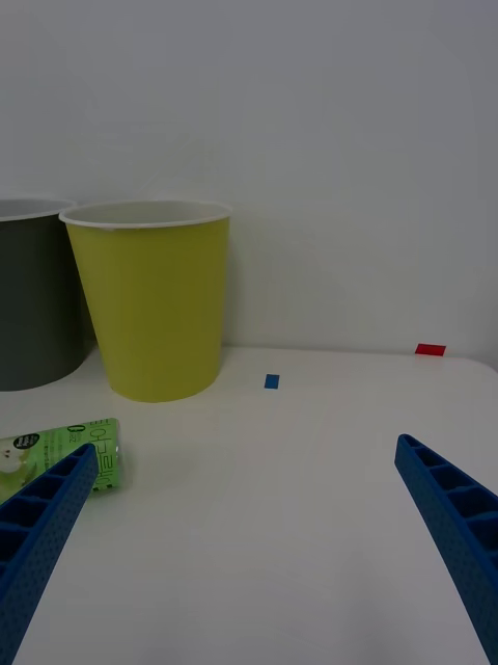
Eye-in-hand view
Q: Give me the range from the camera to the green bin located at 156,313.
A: 46.3 cm.
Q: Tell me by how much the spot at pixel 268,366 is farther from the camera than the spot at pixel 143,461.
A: 18.8 cm.
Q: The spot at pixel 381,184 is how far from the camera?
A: 54.9 cm.
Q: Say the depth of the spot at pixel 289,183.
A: 56.1 cm.
